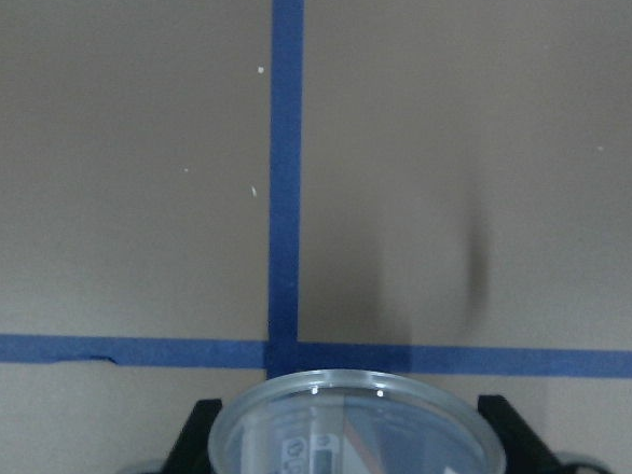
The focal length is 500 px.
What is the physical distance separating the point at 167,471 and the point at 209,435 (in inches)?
0.80

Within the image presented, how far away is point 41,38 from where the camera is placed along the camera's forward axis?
0.513 feet

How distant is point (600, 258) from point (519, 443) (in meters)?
0.079

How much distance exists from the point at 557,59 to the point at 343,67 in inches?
2.72

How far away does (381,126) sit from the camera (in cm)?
16.2

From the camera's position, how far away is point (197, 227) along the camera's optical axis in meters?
0.164

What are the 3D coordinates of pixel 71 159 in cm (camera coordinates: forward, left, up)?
(16.0, 7.9, 2.5)

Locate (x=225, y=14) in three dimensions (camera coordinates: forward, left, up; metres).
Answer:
(0.157, 0.028, 0.070)

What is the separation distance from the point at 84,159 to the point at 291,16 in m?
0.081

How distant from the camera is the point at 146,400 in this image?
169 millimetres

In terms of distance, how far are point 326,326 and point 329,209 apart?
0.129 ft

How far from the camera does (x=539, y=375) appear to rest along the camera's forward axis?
172 millimetres

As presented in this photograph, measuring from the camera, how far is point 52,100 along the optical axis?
0.158 metres

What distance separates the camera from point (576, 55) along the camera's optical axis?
6.38 inches

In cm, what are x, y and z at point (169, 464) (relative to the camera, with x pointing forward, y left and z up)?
(11.3, 3.3, -5.2)

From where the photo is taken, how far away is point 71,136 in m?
0.160

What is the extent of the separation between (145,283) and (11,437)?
0.071 meters

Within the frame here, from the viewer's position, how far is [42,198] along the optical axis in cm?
16.1
